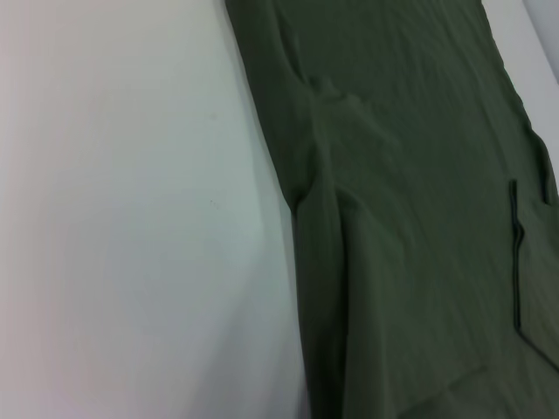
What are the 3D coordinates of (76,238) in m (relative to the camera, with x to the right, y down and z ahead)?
(-0.064, 0.009, 0.173)

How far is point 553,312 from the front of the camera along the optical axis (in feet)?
1.444

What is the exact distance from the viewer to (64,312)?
0.161 m

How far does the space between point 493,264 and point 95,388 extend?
0.322 m

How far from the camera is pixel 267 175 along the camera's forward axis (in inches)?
10.03

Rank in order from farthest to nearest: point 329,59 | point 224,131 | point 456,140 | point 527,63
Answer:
point 527,63, point 456,140, point 329,59, point 224,131

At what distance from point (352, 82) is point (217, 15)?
4.43 inches

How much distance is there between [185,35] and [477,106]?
0.364m

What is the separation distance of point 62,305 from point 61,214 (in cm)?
3.0

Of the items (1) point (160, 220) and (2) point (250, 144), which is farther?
(2) point (250, 144)

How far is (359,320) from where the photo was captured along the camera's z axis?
22.7 centimetres

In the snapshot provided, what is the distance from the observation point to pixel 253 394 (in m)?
0.197

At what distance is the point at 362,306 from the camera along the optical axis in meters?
0.232

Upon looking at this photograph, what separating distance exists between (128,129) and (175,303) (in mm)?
70

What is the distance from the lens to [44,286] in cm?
16.0

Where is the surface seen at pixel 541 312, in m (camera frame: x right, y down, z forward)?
(0.211, 0.079, 0.424)

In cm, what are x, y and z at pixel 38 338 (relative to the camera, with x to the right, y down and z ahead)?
(-6.7, 3.6, 15.3)

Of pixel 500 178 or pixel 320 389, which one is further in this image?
pixel 500 178

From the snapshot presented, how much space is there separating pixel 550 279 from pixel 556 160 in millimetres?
276

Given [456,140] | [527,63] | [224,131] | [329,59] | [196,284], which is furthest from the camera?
[527,63]

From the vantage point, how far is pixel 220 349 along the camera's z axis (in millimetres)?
195

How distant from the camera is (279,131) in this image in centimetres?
25.9

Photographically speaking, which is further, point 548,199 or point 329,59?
point 548,199
